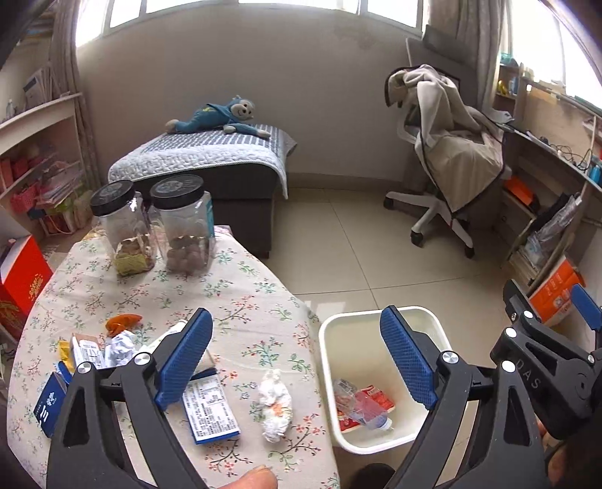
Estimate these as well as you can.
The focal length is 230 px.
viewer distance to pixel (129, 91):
0.76 m
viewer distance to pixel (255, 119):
1.02 m
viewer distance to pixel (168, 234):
0.34 m
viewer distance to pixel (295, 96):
0.97 m
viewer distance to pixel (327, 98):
0.99 m
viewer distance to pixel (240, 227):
0.71 m
